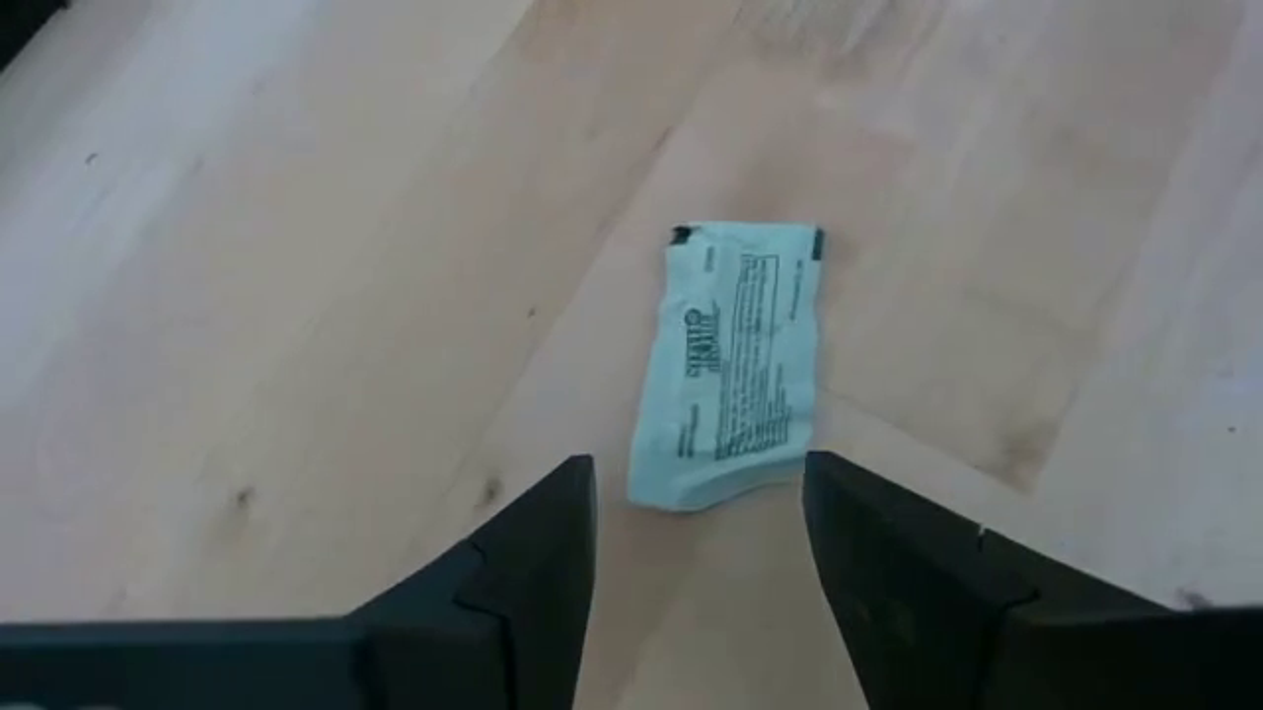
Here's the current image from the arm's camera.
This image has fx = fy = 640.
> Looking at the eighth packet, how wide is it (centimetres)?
3.0 centimetres or so.
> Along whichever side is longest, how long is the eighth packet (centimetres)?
That's around 5.4 centimetres.
